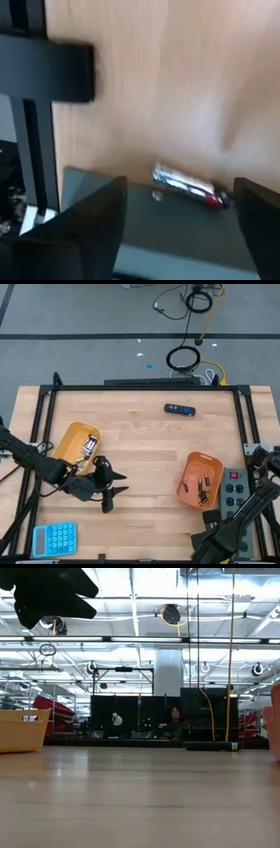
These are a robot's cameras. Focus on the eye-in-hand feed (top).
The end effector reaches the grey plate near (165,241) with its fingertips after moving 7 mm left, 26 mm down and 6 mm back.
The black frame rail near (36,117) lies ahead of the gripper tips, along the gripper axis, by 13 mm.
According to the wrist camera, the black frame rail near (36,117) sits relative to the claw's center line at 27 mm up.
